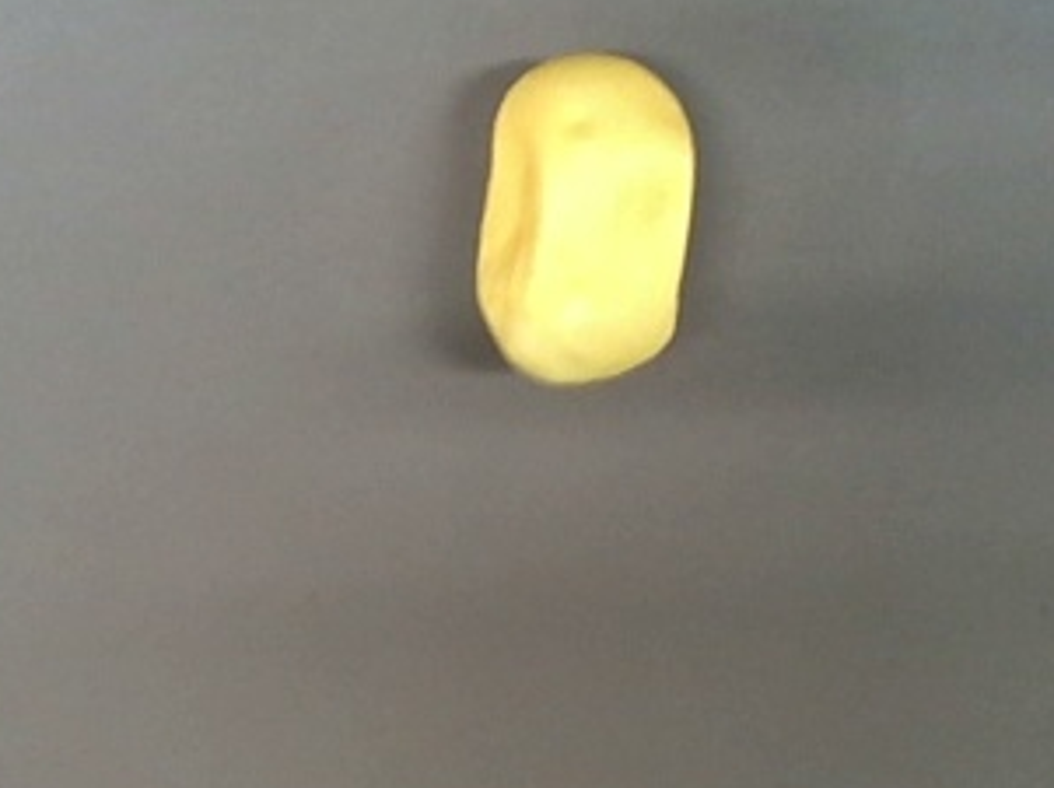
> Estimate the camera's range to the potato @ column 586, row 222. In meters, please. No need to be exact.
It's about 0.36 meters away.
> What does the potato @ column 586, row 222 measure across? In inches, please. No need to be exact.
Approximately 2 inches.
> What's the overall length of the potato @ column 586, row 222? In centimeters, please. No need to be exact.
I'd say 9 centimeters.
